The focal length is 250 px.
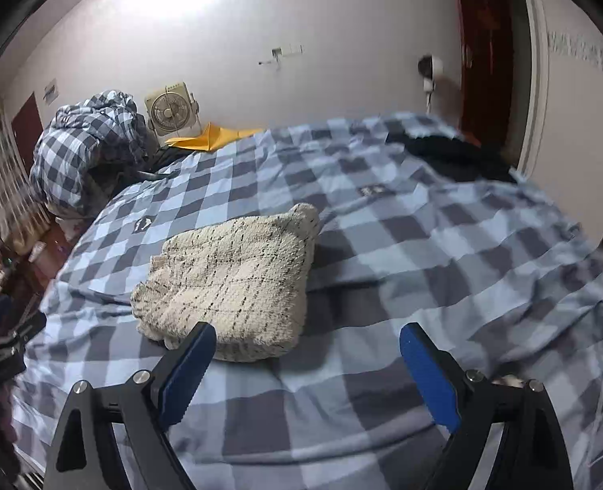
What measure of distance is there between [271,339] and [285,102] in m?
2.153

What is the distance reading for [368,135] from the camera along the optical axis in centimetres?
87.1

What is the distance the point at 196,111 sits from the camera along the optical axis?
1639mm

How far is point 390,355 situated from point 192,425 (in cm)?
26.6

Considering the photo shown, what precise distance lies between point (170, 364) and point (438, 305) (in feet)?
1.137

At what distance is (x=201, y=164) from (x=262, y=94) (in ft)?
4.526

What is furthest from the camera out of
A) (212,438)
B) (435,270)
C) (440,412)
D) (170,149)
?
(170,149)

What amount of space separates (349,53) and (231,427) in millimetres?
2408

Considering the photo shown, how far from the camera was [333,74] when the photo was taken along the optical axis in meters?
1.778

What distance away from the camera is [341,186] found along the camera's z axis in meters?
0.601

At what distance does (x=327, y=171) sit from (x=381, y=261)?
365 mm

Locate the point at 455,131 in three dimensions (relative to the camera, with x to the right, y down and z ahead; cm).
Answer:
(65.7, -50.2, 83.6)

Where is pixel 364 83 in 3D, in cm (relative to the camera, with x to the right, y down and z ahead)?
(54.4, -145.3, 182.2)

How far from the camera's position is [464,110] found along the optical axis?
1.693 meters

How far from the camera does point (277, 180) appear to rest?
26.19 inches

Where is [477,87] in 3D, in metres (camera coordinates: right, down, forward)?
(1.615, -1.508, 1.511)

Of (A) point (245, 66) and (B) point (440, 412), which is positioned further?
(A) point (245, 66)

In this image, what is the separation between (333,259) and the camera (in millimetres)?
415

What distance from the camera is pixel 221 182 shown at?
717 millimetres

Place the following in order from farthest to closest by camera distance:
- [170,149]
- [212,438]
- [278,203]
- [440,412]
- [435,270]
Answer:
[170,149] > [278,203] > [435,270] > [212,438] > [440,412]

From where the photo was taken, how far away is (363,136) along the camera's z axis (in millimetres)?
861

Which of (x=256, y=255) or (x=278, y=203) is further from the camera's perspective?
(x=278, y=203)
